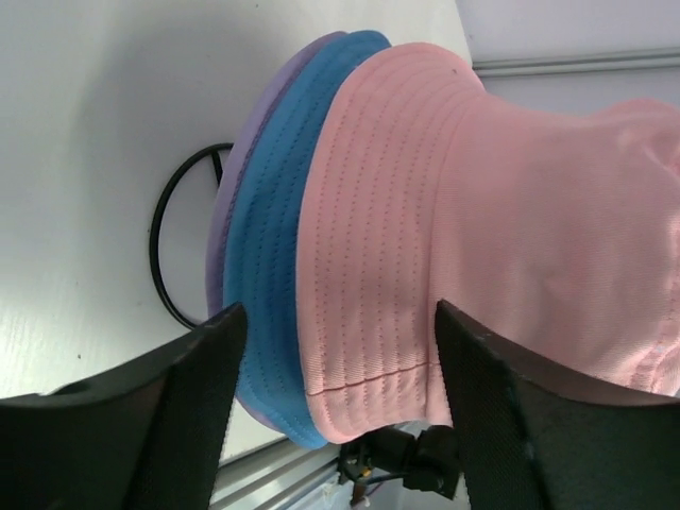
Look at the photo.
The lavender hat at (220,211) lies roughly 0.068 metres from the fingertips.
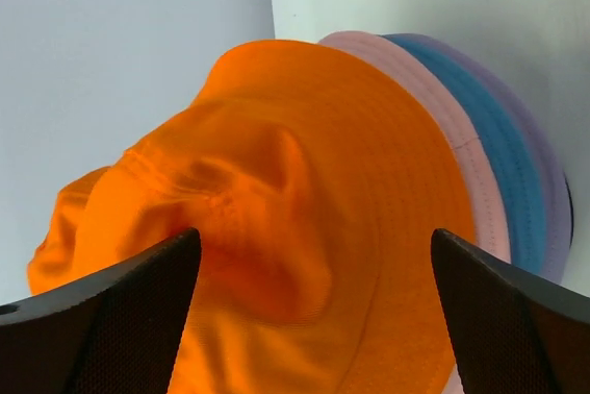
The orange hat at (296,252) lies roughly 0.014 metres from the fingertips.
